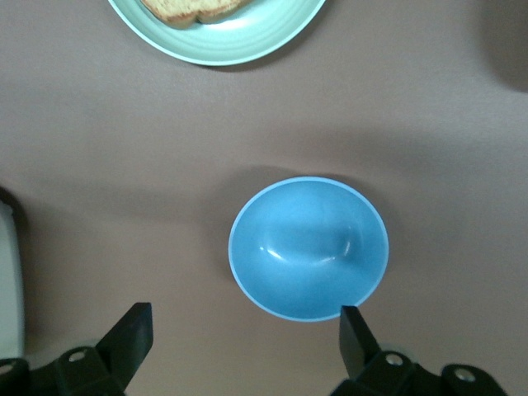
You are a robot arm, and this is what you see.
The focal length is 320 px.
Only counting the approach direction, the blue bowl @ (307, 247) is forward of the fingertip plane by 158 mm.
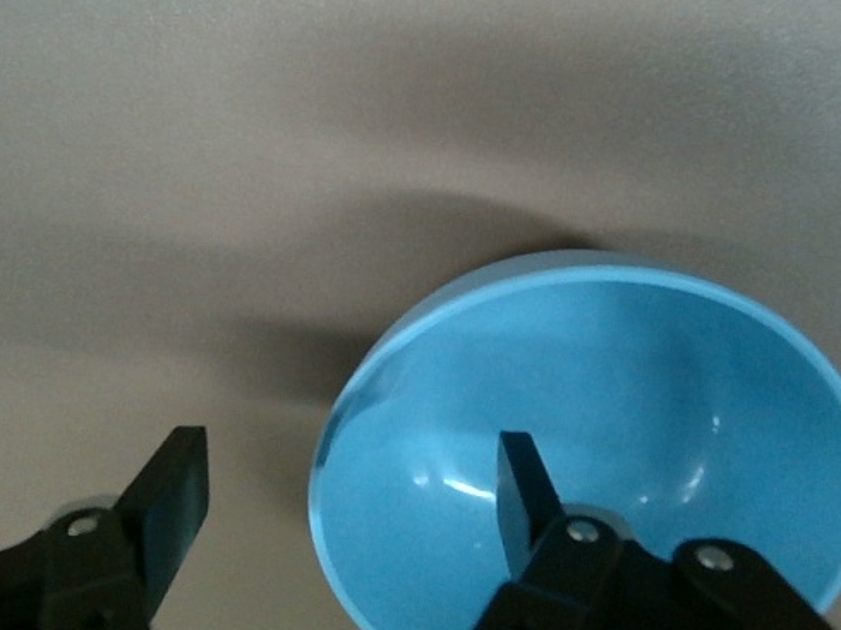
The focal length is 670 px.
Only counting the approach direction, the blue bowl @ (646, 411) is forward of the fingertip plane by 41 mm.
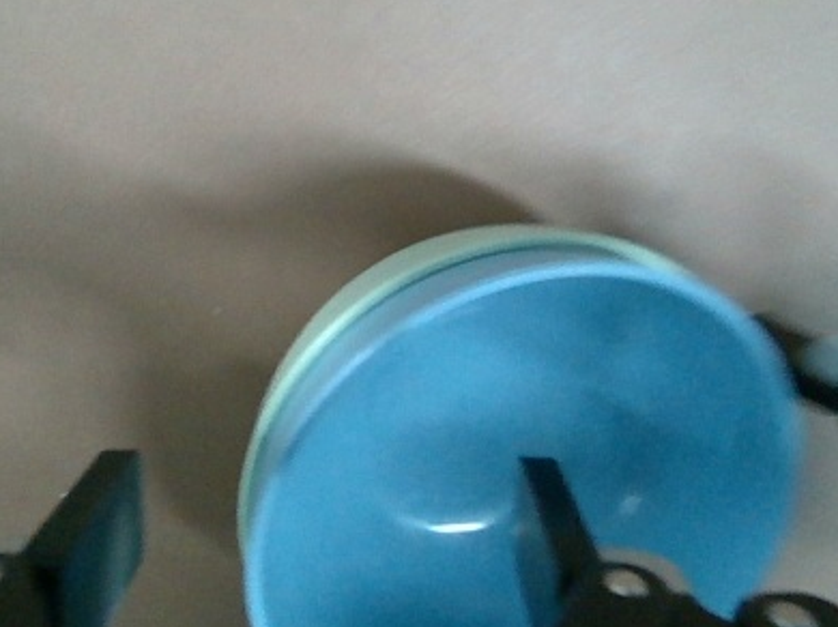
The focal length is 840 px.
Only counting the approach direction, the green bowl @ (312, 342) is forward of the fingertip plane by 12 mm.
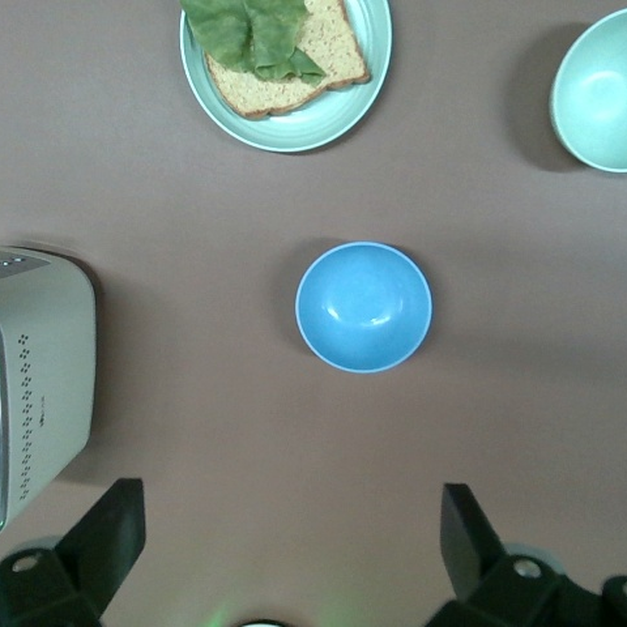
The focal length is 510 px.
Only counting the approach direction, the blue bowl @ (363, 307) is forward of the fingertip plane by 393 mm.
